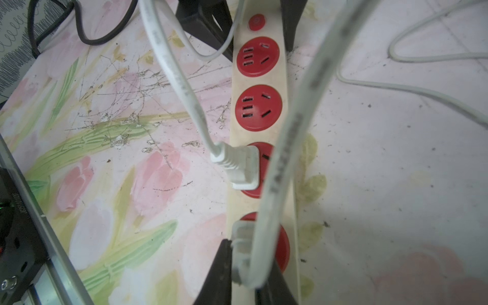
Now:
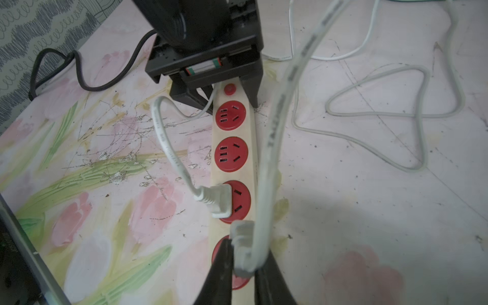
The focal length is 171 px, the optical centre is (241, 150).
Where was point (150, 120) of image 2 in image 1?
[153, 75]
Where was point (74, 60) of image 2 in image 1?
[73, 11]
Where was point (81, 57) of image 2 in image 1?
[81, 6]
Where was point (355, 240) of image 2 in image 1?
[426, 237]
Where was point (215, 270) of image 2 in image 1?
on the gripper
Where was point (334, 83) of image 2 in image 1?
[404, 14]
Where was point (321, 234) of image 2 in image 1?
[372, 224]
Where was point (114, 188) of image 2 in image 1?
[116, 153]
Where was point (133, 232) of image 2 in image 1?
[135, 203]
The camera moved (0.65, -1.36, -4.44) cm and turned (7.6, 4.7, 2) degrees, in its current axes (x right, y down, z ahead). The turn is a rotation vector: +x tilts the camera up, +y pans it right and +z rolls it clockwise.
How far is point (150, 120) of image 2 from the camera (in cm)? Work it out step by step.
Same point in image 1: (153, 75)
Lens distortion: small, but non-square pixels can throw off triangulation
Depth ~ 27.4 cm
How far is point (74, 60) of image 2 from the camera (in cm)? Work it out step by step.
Same point in image 1: (73, 11)
Lens distortion: small, but non-square pixels can throw off triangulation
Depth ~ 41.2 cm
